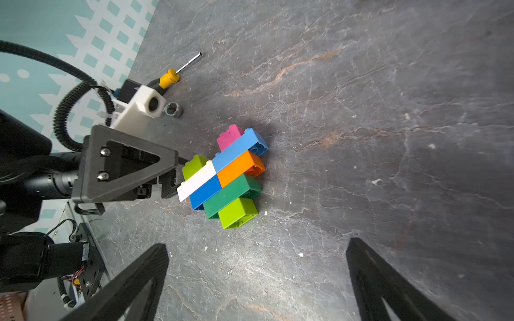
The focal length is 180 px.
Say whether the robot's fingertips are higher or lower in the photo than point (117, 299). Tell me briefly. In the photo, the robot's fingertips appear higher than point (117, 299).
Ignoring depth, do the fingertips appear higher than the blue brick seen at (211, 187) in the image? No.
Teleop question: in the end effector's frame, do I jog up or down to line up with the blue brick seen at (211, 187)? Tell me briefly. Move down.
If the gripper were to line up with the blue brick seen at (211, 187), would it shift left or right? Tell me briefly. Left, judging by the image.
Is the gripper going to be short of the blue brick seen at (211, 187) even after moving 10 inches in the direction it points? No.
